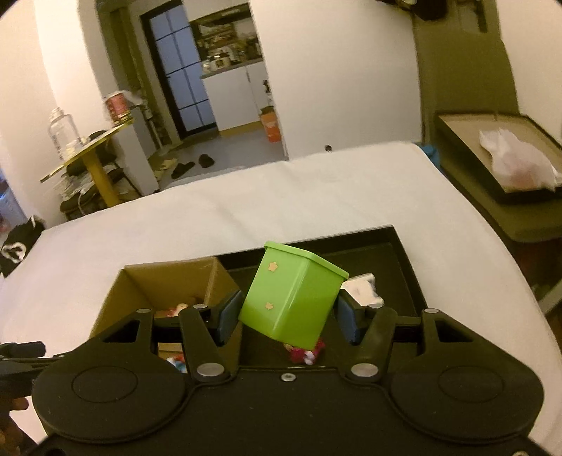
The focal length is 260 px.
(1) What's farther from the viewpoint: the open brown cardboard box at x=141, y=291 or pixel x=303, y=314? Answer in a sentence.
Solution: The open brown cardboard box at x=141, y=291 is further away.
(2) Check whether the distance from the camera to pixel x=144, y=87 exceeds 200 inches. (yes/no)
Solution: no
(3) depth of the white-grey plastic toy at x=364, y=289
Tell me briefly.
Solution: Looks like 10.0 inches.
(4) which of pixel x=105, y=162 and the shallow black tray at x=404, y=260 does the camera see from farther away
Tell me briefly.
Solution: Pixel x=105, y=162, I'd say.
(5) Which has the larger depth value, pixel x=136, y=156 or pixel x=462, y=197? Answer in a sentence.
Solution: That would be pixel x=136, y=156.
